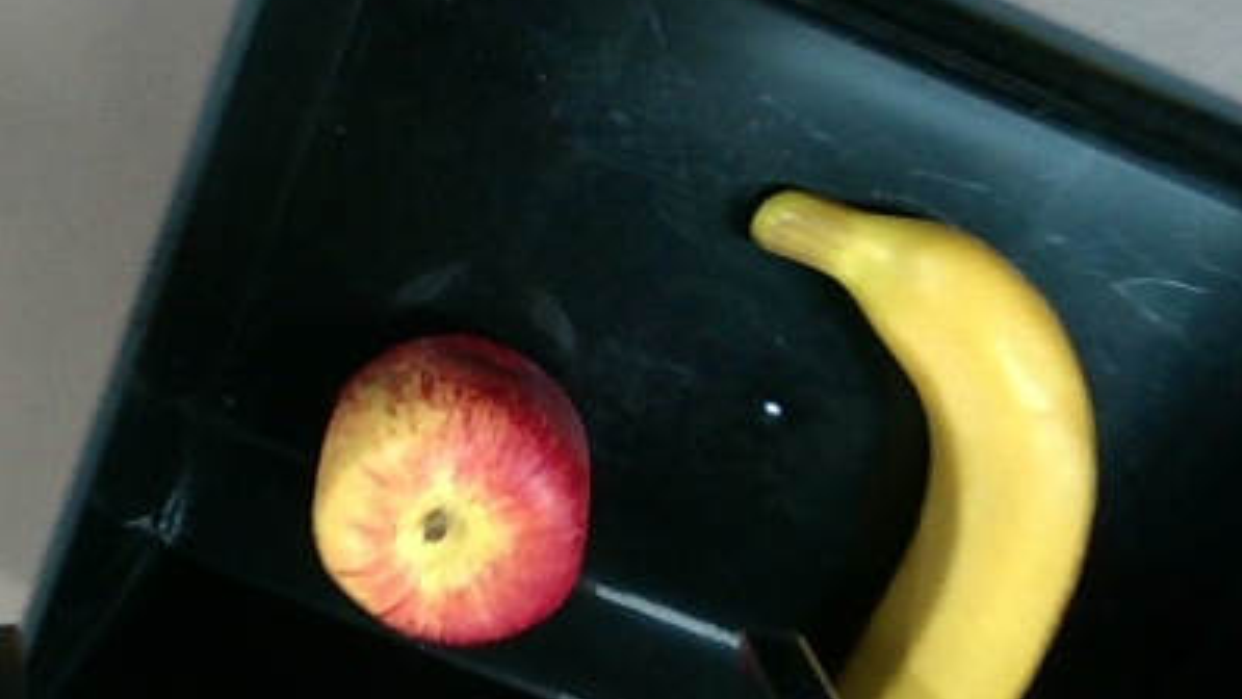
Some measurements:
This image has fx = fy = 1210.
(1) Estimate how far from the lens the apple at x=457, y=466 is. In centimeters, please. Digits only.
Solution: 28.3
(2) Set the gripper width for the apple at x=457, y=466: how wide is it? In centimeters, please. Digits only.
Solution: 6.5
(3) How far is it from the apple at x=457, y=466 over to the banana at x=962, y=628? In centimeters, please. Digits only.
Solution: 14.6
